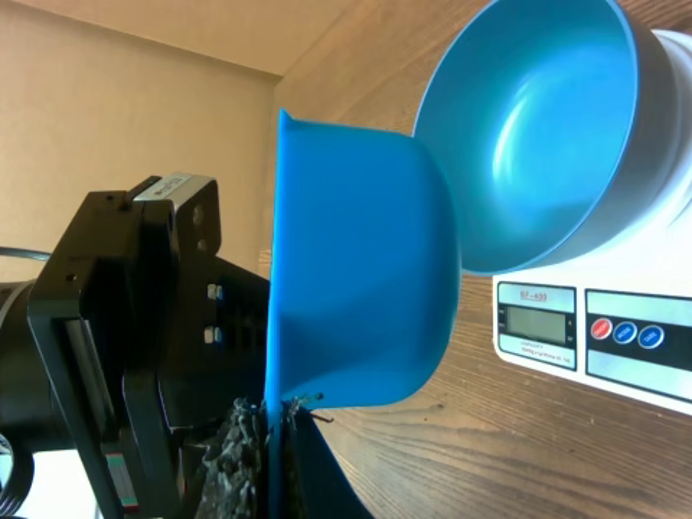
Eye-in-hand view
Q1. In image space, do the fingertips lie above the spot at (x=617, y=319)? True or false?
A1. false

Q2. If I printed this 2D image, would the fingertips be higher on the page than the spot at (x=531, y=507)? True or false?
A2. true

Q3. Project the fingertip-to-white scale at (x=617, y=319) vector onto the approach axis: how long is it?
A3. ~16.4 cm

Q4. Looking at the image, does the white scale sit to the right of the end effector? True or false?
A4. true

